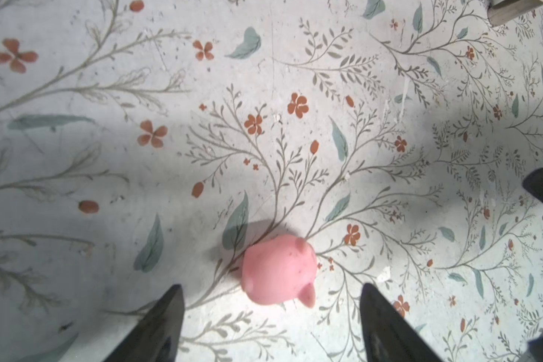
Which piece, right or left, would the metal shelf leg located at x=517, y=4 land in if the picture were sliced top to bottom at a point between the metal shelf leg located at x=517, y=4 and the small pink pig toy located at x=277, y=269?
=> right
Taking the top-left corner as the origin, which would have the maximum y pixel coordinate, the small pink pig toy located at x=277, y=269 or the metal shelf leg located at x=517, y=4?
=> the small pink pig toy
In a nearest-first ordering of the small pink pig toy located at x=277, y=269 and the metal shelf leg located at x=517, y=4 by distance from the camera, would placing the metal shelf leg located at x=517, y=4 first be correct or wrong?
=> wrong
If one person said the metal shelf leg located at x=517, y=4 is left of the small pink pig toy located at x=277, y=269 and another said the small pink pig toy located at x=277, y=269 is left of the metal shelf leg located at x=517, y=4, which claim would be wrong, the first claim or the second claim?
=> the first claim
